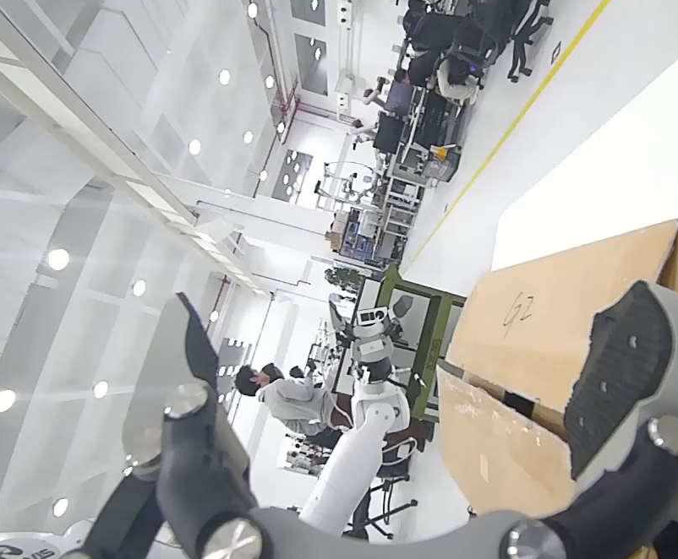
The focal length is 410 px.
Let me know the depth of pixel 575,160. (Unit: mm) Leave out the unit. 632
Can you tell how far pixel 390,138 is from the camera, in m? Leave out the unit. 4.870
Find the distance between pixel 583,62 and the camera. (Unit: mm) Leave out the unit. 2028
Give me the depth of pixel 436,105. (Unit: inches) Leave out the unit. 174.2
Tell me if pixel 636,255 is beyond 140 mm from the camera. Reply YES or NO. YES
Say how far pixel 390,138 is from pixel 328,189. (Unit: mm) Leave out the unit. 1608
